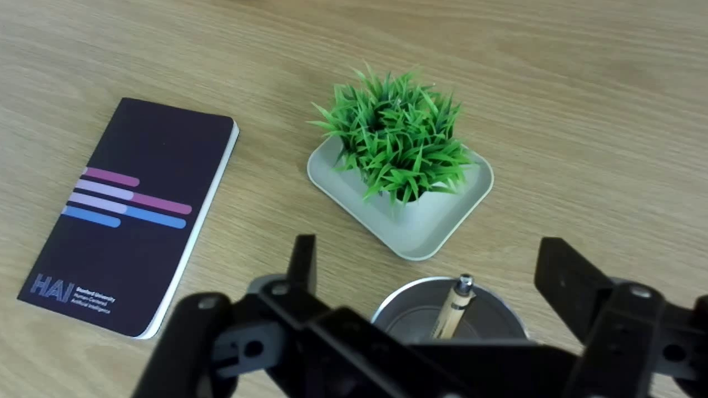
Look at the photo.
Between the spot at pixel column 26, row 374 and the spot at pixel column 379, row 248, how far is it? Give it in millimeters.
approximately 299 millimeters

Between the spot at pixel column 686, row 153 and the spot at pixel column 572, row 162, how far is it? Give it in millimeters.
approximately 92 millimeters

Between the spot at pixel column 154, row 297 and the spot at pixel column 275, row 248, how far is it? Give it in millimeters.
approximately 105 millimeters

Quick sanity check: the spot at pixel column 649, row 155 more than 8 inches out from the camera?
yes

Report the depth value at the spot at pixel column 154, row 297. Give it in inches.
approximately 13.1 inches

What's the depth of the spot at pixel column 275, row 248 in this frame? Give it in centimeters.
approximately 34.3 centimeters

